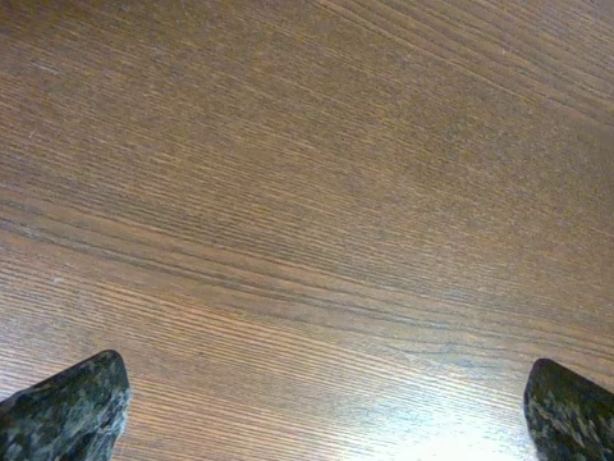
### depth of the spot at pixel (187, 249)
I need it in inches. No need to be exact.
Somewhere near 9 in.

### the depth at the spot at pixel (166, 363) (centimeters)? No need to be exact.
23 cm or so.

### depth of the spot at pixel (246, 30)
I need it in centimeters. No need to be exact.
Roughly 23 cm.

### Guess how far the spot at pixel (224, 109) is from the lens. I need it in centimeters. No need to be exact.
It's 23 cm away.

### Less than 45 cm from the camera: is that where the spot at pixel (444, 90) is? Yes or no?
yes

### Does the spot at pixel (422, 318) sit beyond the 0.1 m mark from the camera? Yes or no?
yes

